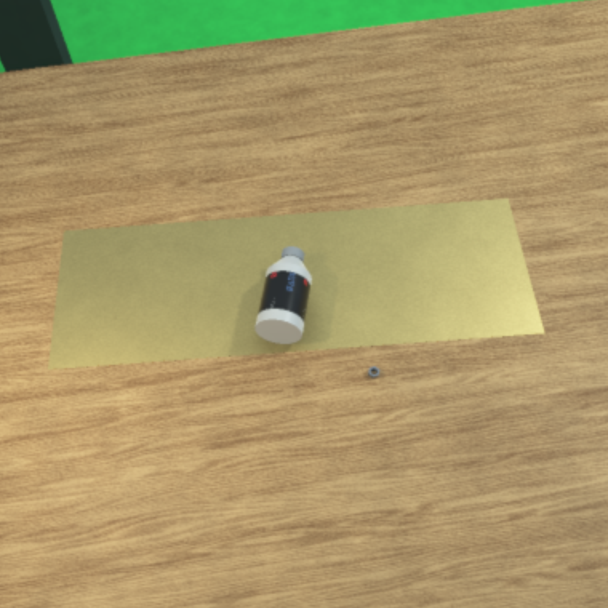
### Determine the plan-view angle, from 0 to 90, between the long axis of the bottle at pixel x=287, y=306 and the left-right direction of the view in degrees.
Approximately 82 deg.

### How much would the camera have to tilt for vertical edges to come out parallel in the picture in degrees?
Approximately 58 deg.

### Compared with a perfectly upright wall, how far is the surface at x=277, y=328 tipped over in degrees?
Approximately 1 deg.

